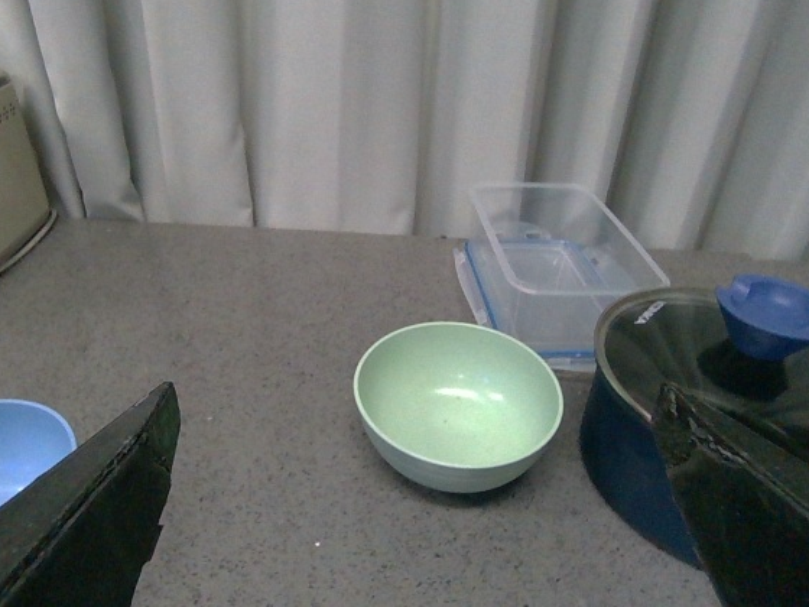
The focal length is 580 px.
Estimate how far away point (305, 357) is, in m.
0.492
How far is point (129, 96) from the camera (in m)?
0.648
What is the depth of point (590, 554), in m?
0.336
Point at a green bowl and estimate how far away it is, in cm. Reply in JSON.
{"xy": [458, 401], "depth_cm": 42.9}
